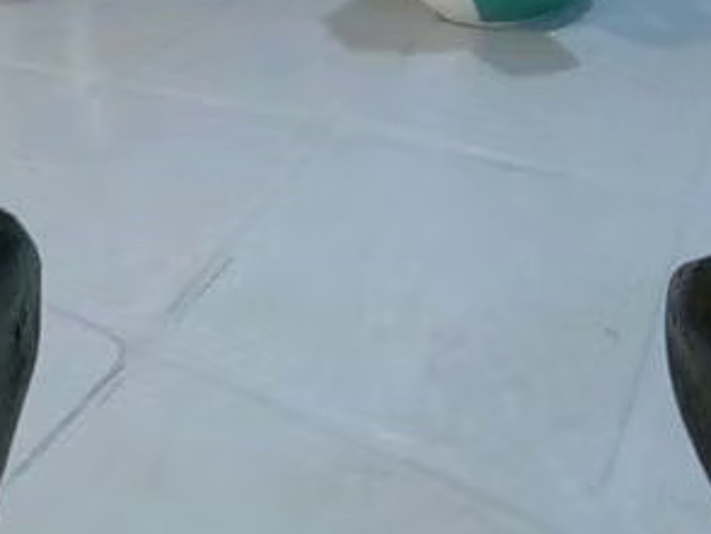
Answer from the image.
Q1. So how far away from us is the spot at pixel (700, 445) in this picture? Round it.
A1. approx. 10 cm

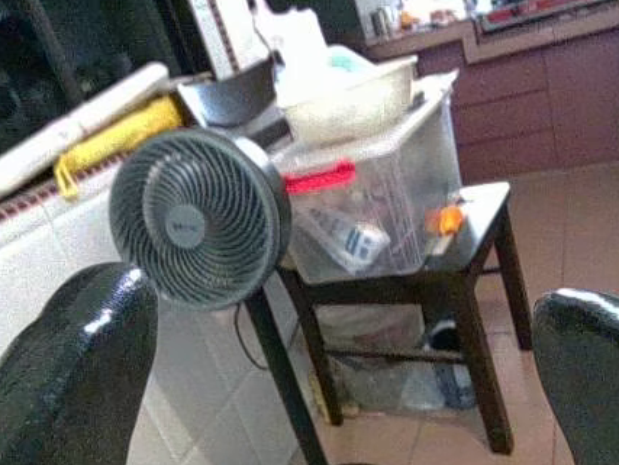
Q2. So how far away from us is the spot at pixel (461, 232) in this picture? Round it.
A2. approx. 111 cm

